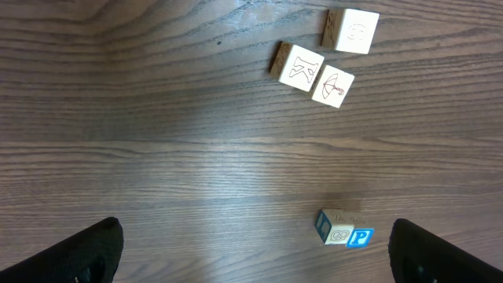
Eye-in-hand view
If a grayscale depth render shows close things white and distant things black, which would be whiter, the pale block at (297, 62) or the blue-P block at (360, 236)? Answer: the pale block
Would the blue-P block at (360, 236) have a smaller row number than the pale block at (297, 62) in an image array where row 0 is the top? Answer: no
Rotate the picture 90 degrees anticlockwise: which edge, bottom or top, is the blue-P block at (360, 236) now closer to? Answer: top
